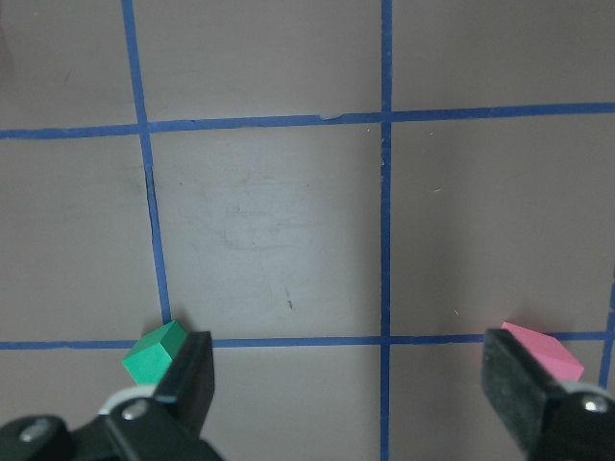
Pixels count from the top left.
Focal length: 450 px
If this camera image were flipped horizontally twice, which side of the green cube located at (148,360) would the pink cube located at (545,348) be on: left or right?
Right.
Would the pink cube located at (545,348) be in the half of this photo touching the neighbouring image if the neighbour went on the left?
No.
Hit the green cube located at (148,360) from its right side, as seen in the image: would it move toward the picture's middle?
No.
